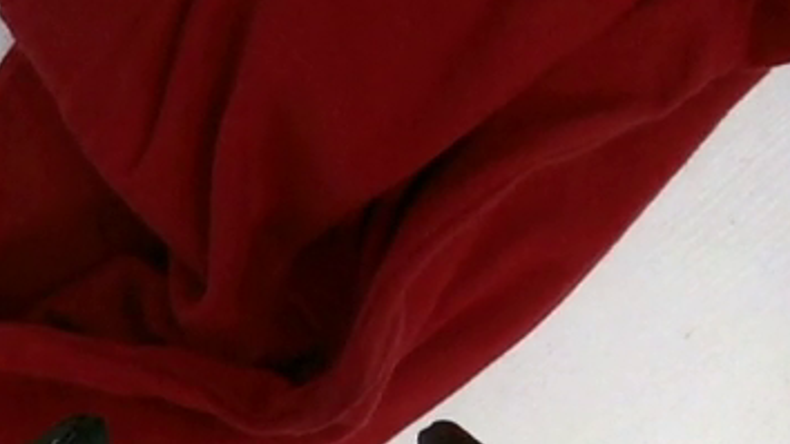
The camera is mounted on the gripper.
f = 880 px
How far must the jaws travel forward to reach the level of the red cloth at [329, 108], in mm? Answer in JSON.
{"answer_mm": 45}

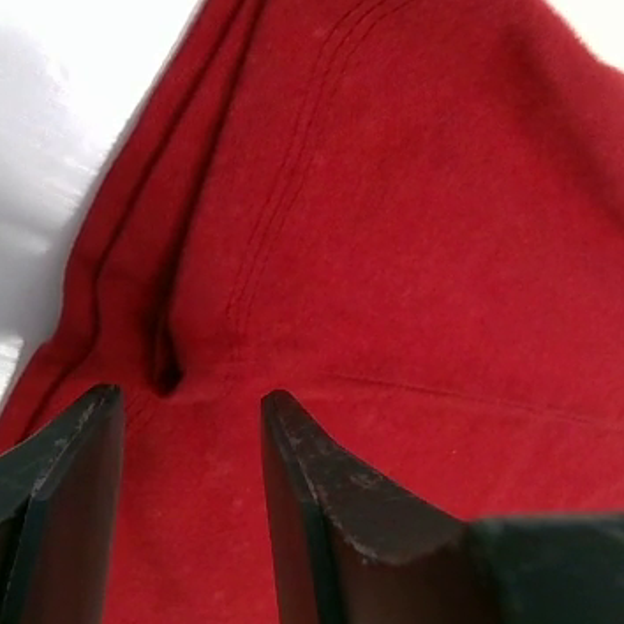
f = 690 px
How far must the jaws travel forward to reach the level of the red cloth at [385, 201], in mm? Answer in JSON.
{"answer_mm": 45}

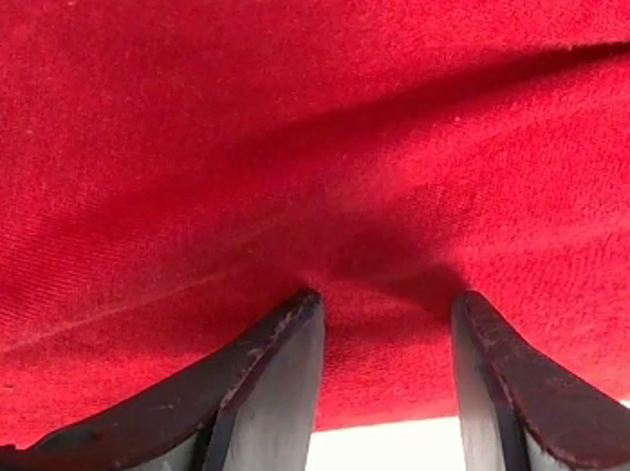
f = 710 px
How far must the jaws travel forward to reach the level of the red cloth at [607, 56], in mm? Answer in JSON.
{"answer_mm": 17}

